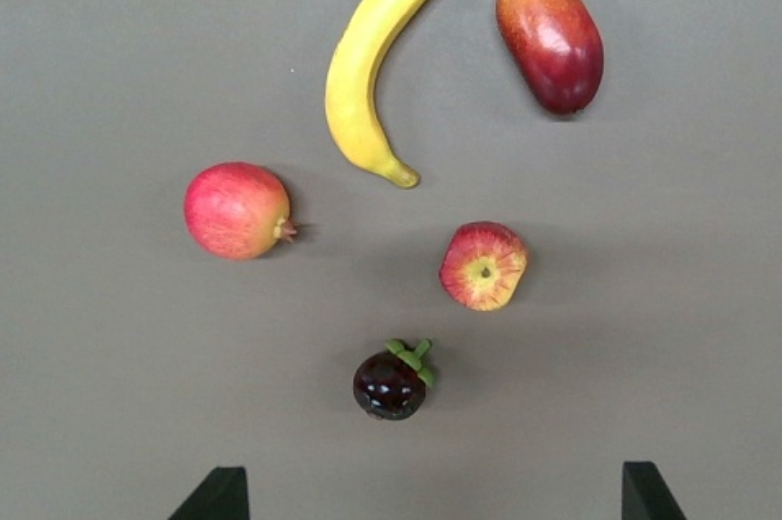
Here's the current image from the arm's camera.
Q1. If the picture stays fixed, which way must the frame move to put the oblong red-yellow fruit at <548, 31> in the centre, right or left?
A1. right

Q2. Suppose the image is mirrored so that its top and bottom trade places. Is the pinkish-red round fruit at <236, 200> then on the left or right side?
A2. left

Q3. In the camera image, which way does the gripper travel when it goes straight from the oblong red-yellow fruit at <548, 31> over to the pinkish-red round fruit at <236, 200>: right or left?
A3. left

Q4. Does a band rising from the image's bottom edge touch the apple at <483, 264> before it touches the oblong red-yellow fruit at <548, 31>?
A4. yes

